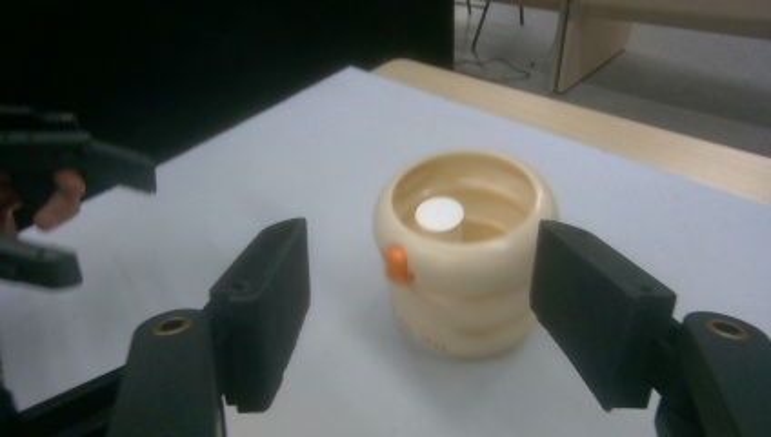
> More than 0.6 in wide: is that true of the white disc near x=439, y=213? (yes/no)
Yes.
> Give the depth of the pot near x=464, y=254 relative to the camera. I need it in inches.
Approx. 7.4 in.
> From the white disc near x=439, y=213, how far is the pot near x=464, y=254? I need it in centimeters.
Approx. 3.7 cm.
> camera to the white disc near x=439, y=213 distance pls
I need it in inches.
Approx. 8.6 in.
